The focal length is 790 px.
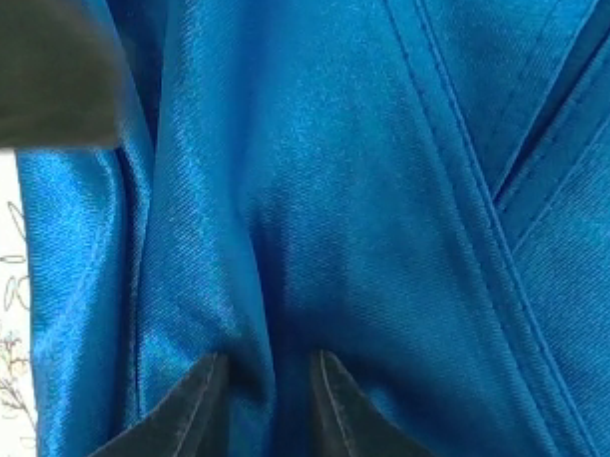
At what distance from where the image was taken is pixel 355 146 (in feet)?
0.48

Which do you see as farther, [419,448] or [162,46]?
[162,46]

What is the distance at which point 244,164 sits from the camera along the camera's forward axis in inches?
5.77

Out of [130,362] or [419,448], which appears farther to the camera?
[130,362]

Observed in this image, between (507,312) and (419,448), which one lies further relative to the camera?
(507,312)

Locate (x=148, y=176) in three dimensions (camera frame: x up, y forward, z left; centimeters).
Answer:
(1.0, 15.1, 3.0)

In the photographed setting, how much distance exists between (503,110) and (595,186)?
0.067 feet

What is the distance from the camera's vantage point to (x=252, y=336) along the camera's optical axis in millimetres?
143

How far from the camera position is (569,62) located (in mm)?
134

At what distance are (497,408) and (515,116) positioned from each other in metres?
0.05

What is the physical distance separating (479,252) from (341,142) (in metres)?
0.03

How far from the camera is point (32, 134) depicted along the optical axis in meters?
0.09

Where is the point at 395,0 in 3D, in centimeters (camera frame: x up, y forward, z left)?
(4.0, 14.2, -1.6)

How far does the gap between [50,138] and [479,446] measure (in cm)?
9.3

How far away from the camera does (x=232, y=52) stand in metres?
0.14

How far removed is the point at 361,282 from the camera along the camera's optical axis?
144 mm

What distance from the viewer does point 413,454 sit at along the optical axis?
9.4cm

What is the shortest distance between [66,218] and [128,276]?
1.8 centimetres

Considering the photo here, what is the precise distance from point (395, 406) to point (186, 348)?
0.133 ft

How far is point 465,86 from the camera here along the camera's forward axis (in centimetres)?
14.0

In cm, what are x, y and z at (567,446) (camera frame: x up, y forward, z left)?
(-3.8, 13.6, -4.6)
